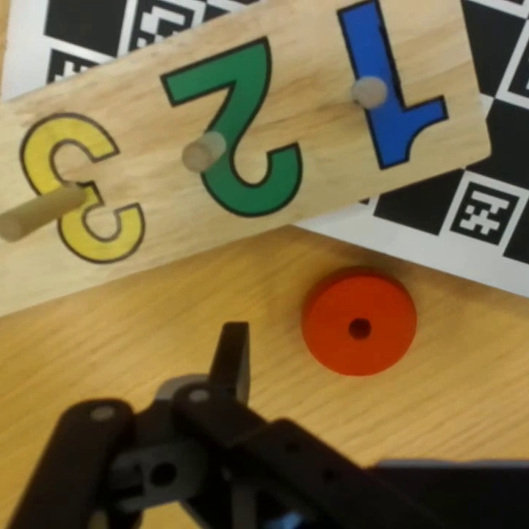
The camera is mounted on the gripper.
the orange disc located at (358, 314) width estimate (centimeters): 3.6
